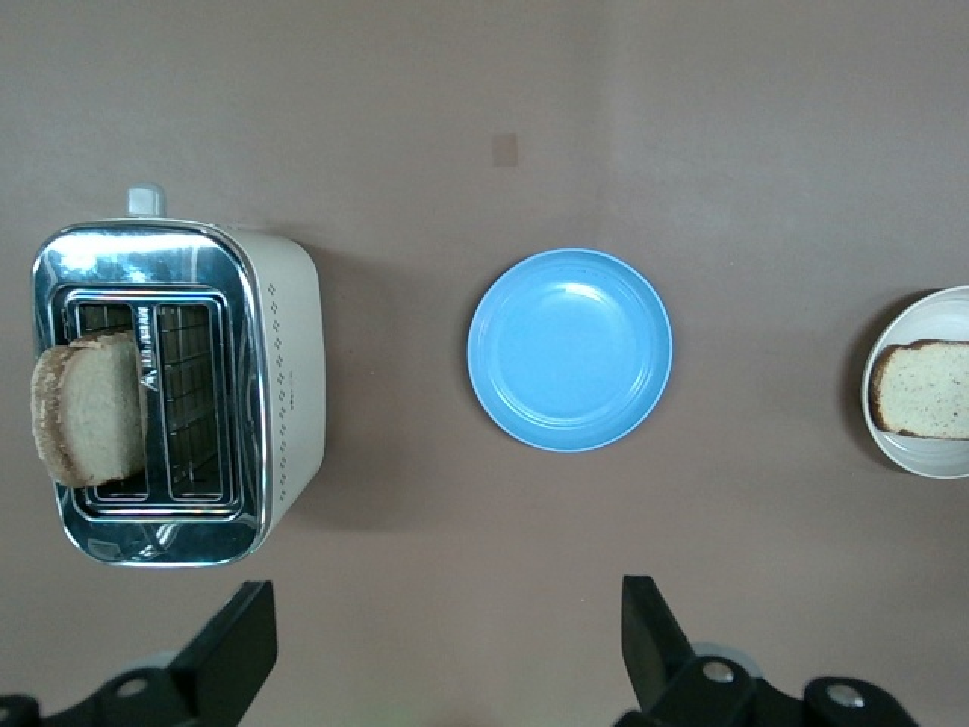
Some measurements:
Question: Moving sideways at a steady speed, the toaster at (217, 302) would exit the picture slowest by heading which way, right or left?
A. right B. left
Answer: A

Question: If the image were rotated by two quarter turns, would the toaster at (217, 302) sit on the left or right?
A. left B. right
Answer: B

